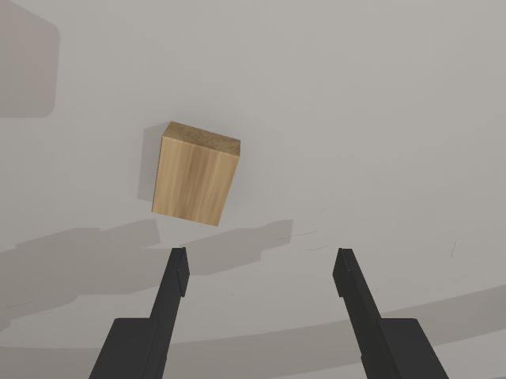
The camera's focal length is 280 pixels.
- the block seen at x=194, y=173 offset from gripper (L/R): Left: 33 mm.
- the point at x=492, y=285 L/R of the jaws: Right.
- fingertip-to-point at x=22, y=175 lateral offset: Left: 134 mm.
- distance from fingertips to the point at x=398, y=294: 142 mm.
